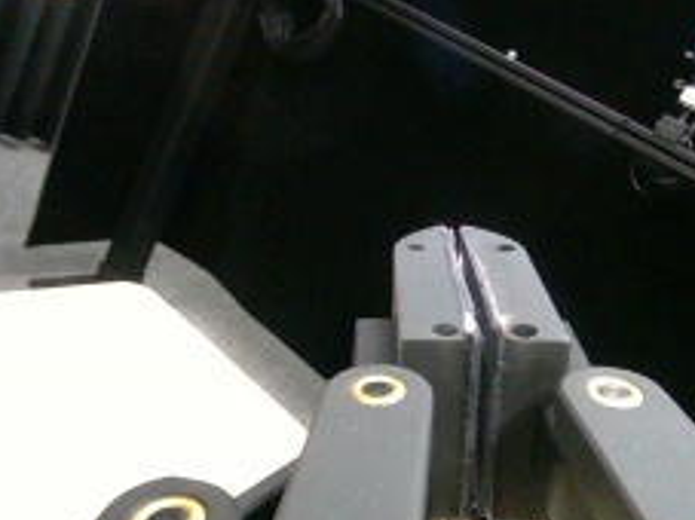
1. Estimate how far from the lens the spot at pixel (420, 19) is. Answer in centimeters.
134.8
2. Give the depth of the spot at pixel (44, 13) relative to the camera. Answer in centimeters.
230.3
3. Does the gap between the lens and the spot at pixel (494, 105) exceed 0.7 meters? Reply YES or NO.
YES.
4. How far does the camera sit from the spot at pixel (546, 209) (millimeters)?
1291
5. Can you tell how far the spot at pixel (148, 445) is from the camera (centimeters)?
49.5
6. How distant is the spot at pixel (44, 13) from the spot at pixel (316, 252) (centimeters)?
142.7
